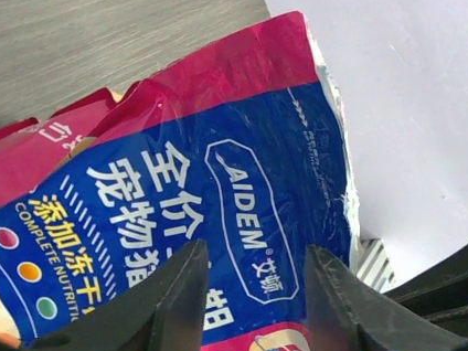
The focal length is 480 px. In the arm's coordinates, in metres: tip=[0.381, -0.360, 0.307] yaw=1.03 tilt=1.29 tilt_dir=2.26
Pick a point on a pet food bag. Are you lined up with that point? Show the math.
Pet food bag: at (212, 159)
Where the gripper would land if lowered straight down: (79, 271)
Gap right in the image ≈ 0.009 m
Gap up in the image ≈ 0.038 m
Image right, in the arm's axes = (cos(yaw), sin(yaw)) = (cos(1.03), sin(1.03)) = (0.515, 0.857)
Image up, in the arm's axes = (-sin(yaw), cos(yaw)) = (-0.857, 0.515)
Move = gap right × image right + gap up × image up = 0.009 × (0.515, 0.857) + 0.038 × (-0.857, 0.515) = (-0.028, 0.027) m
Goal = tip + move = (0.381, -0.360) + (-0.028, 0.027) = (0.353, -0.333) m
Distance to move = √((-0.028)² + 0.027²) = 0.039 m
Lined up (within 0.02 m)? 0.039 ≥ 0.02, so no
